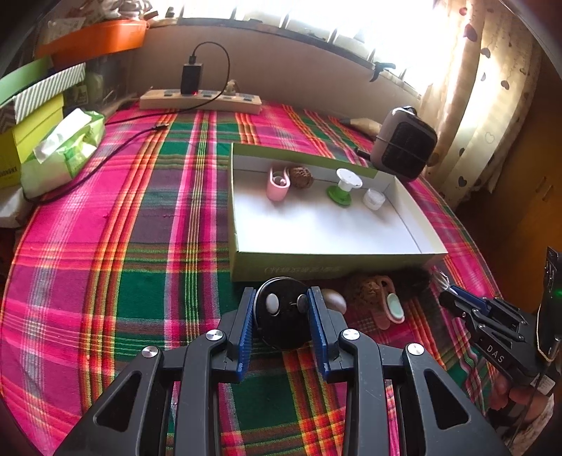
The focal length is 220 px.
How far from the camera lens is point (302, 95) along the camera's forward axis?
0.512 meters

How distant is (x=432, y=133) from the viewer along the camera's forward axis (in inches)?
11.55

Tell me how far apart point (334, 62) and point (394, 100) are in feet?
0.826

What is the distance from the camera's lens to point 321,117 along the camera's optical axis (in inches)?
20.36

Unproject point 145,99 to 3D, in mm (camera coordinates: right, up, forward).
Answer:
(-264, 272, 298)

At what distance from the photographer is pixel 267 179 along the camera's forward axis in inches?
9.45

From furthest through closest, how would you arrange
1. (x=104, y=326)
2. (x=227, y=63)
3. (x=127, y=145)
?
1. (x=227, y=63)
2. (x=127, y=145)
3. (x=104, y=326)

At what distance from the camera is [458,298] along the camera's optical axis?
0.154 metres

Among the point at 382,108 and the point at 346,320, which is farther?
the point at 382,108

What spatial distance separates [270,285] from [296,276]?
4.6 centimetres

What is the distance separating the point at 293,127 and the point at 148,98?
305 mm

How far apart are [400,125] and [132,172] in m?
0.408

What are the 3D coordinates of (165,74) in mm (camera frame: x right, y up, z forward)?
(-298, 425, 379)

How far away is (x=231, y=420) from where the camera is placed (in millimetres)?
91

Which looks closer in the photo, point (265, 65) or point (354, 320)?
point (354, 320)

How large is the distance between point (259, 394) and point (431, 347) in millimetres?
170

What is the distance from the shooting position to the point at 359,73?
472mm

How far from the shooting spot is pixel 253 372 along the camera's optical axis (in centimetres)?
11.6

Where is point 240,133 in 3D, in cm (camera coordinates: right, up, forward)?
(-6.3, 16.6, 30.8)

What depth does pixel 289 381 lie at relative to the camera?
117mm

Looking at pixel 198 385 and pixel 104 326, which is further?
pixel 104 326

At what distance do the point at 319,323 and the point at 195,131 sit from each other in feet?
1.032

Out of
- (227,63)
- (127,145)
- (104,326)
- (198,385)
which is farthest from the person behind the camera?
(227,63)
